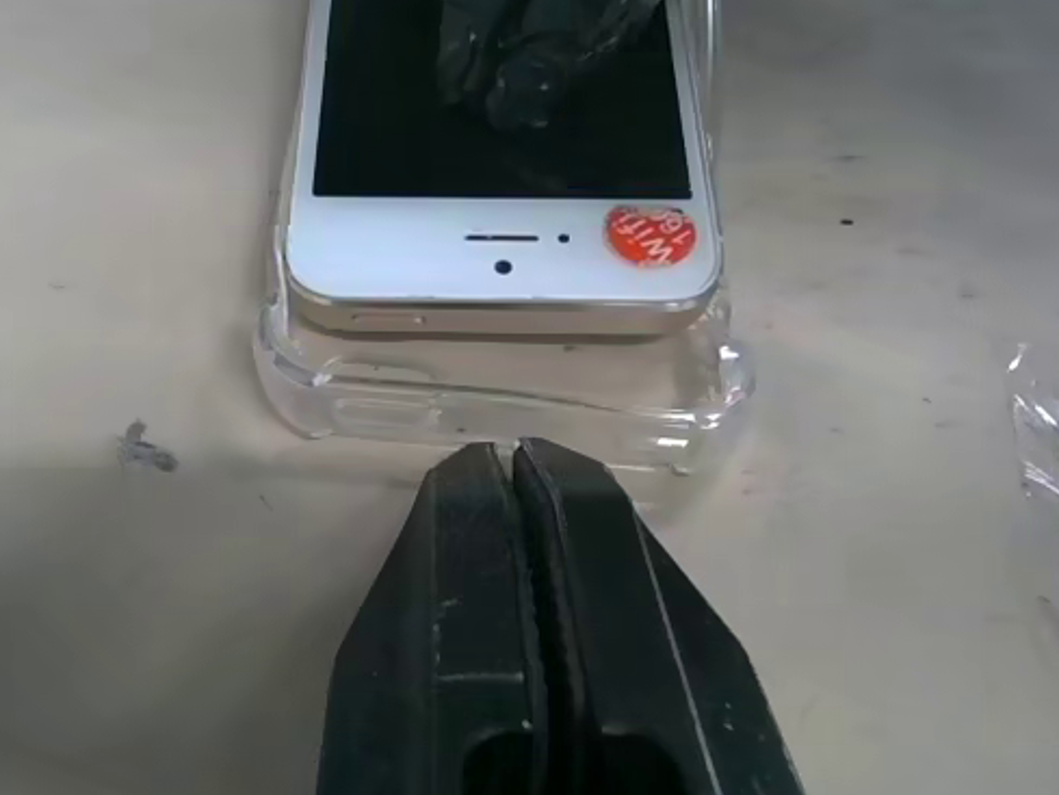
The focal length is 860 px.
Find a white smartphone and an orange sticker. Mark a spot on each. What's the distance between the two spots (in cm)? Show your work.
White smartphone: at (497, 261), depth ≈ 10.9 cm
Orange sticker: at (650, 232), depth ≈ 11.0 cm
Difference in the image plane ≈ 2.0 cm
Depth difference = 11.0 - 10.9 = 0.1 cm
Straight-line distance = √(difference in the image plane² + depth difference²) = √(2.0² + 0.1²) = 2.0 cm
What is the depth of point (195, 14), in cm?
14.4
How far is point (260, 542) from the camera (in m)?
0.100
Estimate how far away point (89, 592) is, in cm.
9.6
